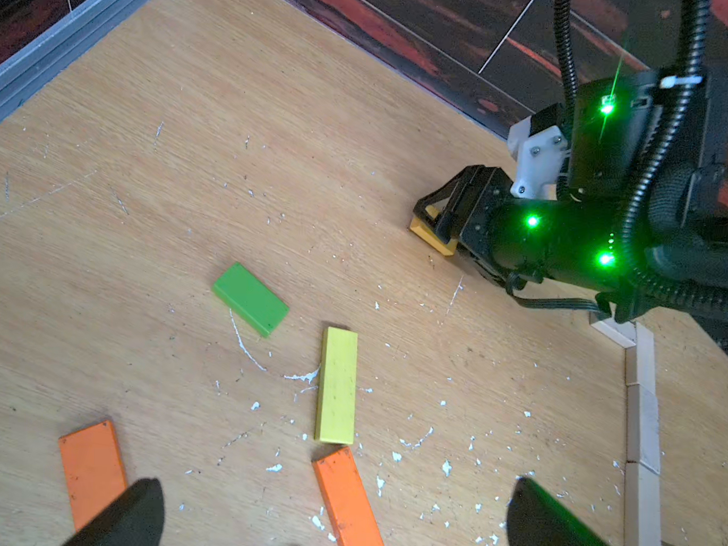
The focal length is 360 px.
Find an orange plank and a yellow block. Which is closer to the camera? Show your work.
Orange plank: pixel (359, 539), depth ≈ 25.8 cm
Yellow block: pixel (337, 382), depth ≈ 29.6 cm
Compare the depths: 25.8 < 29.6
Closer: orange plank
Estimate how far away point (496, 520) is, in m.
0.31
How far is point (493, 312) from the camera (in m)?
0.40
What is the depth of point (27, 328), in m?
0.25
